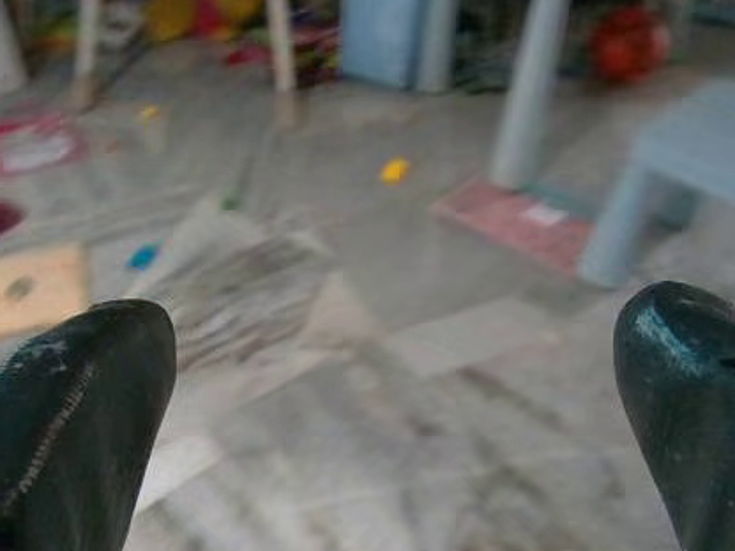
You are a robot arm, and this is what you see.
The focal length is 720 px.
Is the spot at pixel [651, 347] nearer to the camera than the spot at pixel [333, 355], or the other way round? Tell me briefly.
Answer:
The spot at pixel [651, 347] is nearer the lens.
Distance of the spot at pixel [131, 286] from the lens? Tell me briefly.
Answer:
The depth is 120.7 centimetres.
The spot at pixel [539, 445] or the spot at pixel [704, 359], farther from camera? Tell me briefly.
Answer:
The spot at pixel [539, 445] is the farther one.
